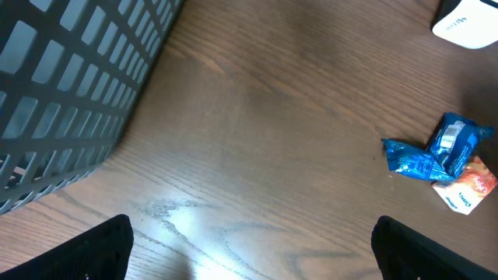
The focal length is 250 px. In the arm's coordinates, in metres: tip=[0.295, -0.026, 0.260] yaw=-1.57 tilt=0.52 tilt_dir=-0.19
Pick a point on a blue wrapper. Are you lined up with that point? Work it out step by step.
Blue wrapper: at (436, 152)
Spot straight below the gripper: (229, 173)
Error right in the image ≈ 0.302 m
Error up in the image ≈ 0.033 m
Image right, in the arm's axes = (cos(yaw), sin(yaw)) = (cos(-1.57), sin(-1.57)) = (0.001, -1.000)
Image up, in the arm's axes = (-sin(yaw), cos(yaw)) = (1.000, 0.001)
Move = error right × image right + error up × image up = 0.302 × (0.001, -1.000) + 0.033 × (1.000, 0.001) = (0.033, -0.302) m
New position = tip + move = (0.295, -0.026) + (0.033, -0.302) = (0.328, -0.328) m
Length of the move = √(0.033² + (-0.302)²) = 0.304 m
Lined up (within 0.02 m)? 0.304 ≥ 0.02, so no
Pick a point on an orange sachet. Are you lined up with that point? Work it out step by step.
Orange sachet: at (467, 187)
Spot straight below the gripper: (229, 173)
Error right in the image ≈ 0.344 m
Error up in the image ≈ -0.018 m
Image right, in the arm's axes = (cos(yaw), sin(yaw)) = (cos(-1.57), sin(-1.57)) = (0.001, -1.000)
Image up, in the arm's axes = (-sin(yaw), cos(yaw)) = (1.000, 0.001)
Move = error right × image right + error up × image up = 0.344 × (0.001, -1.000) + (-0.018) × (1.000, 0.001) = (-0.018, -0.344) m
New position = tip + move = (0.295, -0.026) + (-0.018, -0.344) = (0.277, -0.370) m
Length of the move = √((-0.018)² + (-0.344)²) = 0.344 m
Lined up (within 0.02 m)? 0.344 ≥ 0.02, so no
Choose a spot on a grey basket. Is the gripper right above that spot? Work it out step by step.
Grey basket: at (71, 86)
Spot straight below the gripper: (229, 173)
Error right in the image ≈ -0.122 m
Error up in the image ≈ 0.077 m
Image right, in the arm's axes = (cos(yaw), sin(yaw)) = (cos(-1.57), sin(-1.57)) = (0.001, -1.000)
Image up, in the arm's axes = (-sin(yaw), cos(yaw)) = (1.000, 0.001)
Move = error right × image right + error up × image up = -0.122 × (0.001, -1.000) + 0.077 × (1.000, 0.001) = (0.077, 0.122) m
New position = tip + move = (0.295, -0.026) + (0.077, 0.122) = (0.372, 0.096) m
Length of the move = √(0.077² + 0.122²) = 0.144 m
Lined up (within 0.02 m)? 0.144 ≥ 0.02, so no
